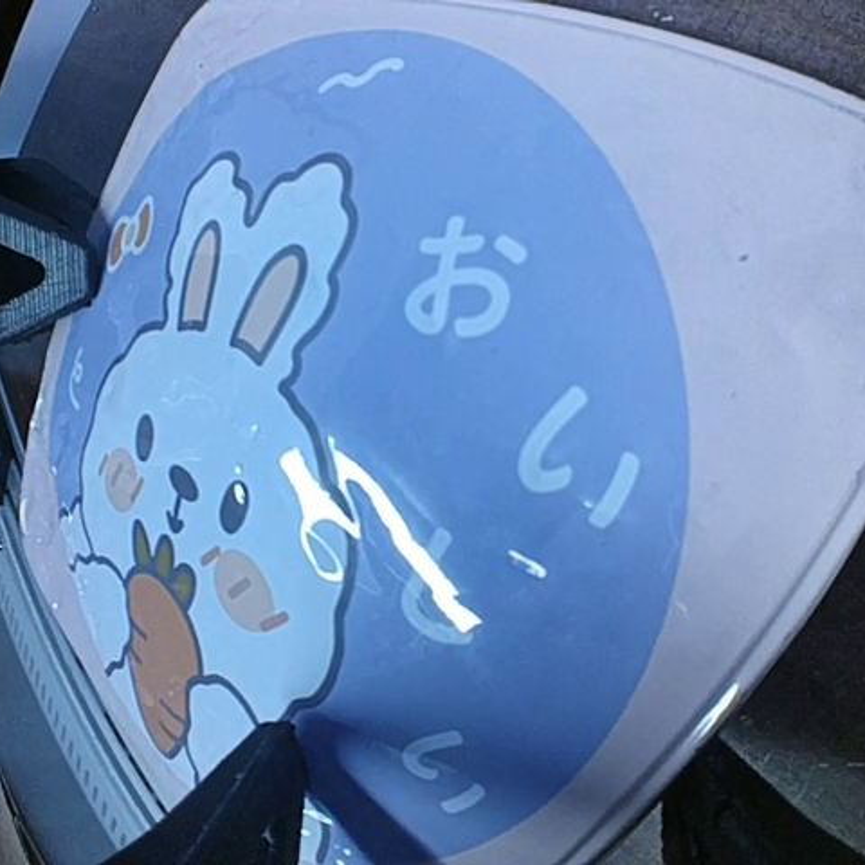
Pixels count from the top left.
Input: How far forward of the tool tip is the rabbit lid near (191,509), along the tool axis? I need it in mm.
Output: About 29 mm.
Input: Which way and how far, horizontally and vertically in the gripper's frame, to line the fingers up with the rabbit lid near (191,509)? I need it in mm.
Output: 54 mm to the left, 30 mm up.
